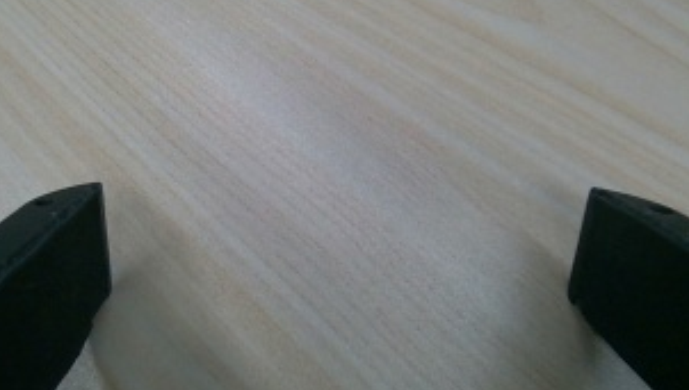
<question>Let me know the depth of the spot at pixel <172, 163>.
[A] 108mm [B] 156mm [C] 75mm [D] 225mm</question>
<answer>A</answer>
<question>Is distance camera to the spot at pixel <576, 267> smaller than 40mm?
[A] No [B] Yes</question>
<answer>A</answer>
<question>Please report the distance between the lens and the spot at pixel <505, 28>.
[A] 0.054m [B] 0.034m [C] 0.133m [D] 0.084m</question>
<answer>C</answer>
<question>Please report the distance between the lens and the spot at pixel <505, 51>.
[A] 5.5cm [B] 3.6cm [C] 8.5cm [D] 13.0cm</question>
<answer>D</answer>
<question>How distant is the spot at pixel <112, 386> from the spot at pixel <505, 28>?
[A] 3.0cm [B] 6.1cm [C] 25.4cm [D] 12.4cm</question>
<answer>D</answer>
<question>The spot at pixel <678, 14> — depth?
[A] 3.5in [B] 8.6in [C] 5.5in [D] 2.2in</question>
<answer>C</answer>
